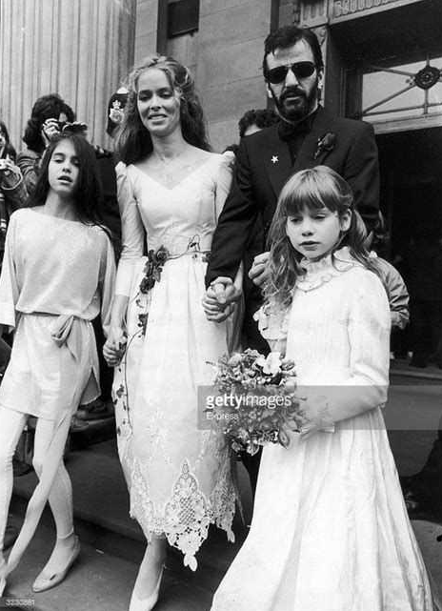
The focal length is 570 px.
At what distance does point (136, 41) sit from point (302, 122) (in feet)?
10.8

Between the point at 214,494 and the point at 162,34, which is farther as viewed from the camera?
the point at 162,34

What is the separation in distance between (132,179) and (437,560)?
6.57 ft

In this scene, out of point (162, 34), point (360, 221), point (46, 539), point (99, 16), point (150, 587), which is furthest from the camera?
point (162, 34)

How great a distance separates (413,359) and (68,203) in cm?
312

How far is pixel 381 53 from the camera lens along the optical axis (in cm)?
401

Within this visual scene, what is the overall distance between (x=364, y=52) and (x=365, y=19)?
235 mm

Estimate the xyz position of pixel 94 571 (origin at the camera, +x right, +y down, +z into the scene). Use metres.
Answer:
(-0.55, 1.16, 2.47)

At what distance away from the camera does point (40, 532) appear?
9.38ft

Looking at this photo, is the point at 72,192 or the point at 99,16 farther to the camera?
the point at 99,16

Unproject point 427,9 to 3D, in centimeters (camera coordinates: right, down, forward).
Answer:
(133, -191, 364)

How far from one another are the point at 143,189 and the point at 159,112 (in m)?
0.30

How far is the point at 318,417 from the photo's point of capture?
63.9 inches

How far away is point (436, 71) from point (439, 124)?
0.34 metres

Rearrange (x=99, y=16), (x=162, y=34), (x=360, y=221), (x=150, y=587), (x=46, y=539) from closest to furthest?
(x=360, y=221) < (x=150, y=587) < (x=46, y=539) < (x=99, y=16) < (x=162, y=34)

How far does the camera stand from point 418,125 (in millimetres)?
3927

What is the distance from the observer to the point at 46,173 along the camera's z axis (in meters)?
2.41

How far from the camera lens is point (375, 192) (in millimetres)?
1882

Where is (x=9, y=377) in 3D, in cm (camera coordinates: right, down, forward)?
(-88, 30, 236)

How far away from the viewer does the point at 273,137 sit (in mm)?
2085

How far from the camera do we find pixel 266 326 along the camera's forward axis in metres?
1.92

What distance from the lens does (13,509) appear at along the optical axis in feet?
10.2
